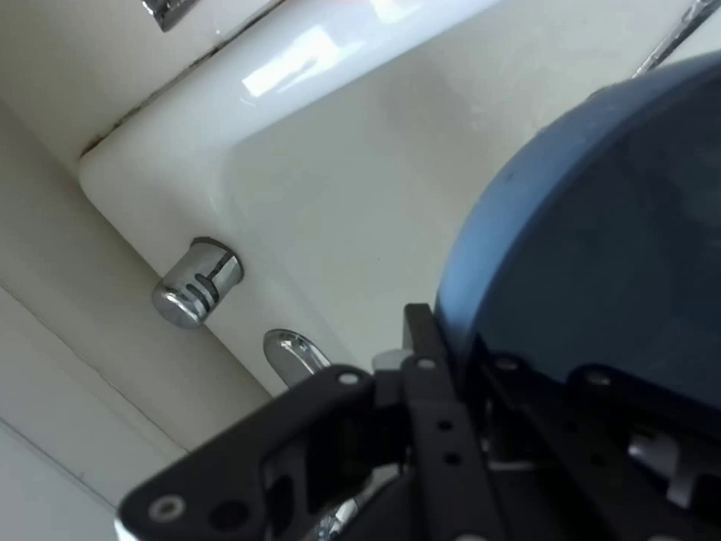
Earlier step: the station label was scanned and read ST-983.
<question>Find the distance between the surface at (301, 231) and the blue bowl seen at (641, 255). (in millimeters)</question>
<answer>It comes to 263mm.</answer>
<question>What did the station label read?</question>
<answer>The station label read ST-983.</answer>
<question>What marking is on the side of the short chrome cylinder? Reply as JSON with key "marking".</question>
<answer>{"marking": "dark slots"}</answer>
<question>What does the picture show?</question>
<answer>A black robotic gripper holds a rounded blue object over a white sink with chrome fittings.</answer>
